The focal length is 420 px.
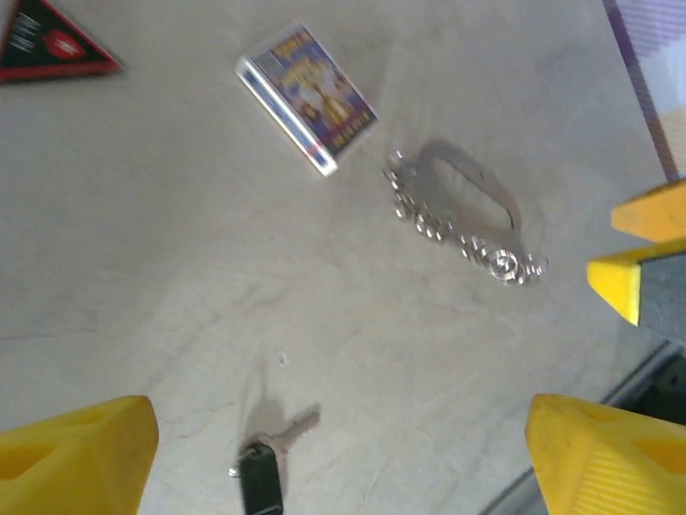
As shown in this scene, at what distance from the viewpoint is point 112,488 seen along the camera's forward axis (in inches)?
3.03

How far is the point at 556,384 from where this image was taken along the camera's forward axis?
37.5 cm

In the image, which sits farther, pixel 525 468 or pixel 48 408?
pixel 525 468

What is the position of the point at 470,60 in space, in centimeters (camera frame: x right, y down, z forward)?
(12.7, -18.9, 40.0)

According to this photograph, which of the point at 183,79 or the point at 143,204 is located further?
the point at 183,79

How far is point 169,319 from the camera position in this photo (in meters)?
0.228

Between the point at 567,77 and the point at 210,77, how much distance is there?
16.59 inches

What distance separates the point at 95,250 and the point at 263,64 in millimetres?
150

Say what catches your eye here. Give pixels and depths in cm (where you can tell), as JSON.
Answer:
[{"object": "key", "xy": [263, 471], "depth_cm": 23.3}, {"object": "keyring", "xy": [466, 215]}]

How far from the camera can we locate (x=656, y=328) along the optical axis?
210 millimetres

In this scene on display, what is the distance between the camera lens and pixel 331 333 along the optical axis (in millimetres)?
275

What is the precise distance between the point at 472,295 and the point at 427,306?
0.049m

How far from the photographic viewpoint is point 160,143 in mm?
243

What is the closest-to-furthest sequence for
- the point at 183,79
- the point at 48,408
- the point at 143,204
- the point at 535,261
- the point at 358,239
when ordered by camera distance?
the point at 48,408, the point at 143,204, the point at 183,79, the point at 358,239, the point at 535,261

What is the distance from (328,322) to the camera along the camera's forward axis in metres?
0.275

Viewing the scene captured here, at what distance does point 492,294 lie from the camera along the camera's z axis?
0.355m

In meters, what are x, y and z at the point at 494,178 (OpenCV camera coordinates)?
(0.145, -0.074, 0.385)

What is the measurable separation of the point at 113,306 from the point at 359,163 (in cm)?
18.8
